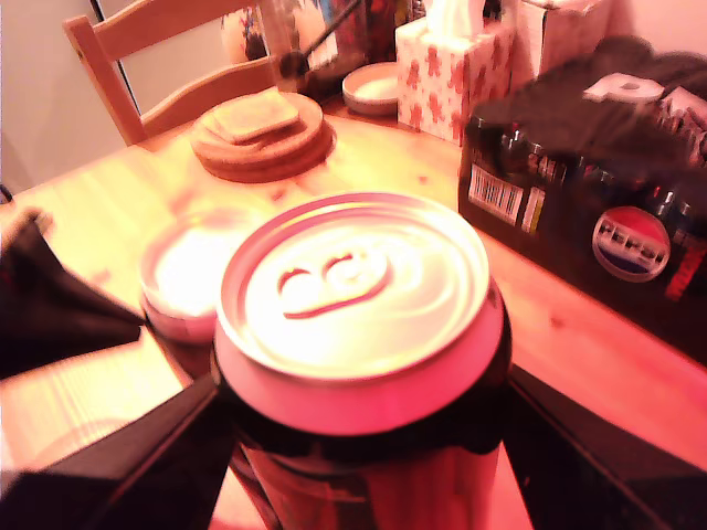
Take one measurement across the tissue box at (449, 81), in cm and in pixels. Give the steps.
Real size ≈ 14.2 cm
Edges: (397, 78), (509, 85)
Apparent size = sqrt((509 - 397)^2 + (85 - 78)^2) = 112 px
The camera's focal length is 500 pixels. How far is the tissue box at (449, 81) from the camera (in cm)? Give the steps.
Distance from the camera = focal length * real size / apparent size = 500 * 14.2 / 112 = 63.4 cm
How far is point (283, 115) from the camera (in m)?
0.65
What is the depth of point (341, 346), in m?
0.09
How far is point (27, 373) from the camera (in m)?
0.28
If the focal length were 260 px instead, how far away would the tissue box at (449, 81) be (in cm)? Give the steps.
Distance from the camera = focal length * real size / apparent size = 260 * 14.2 / 112 = 33.0 cm
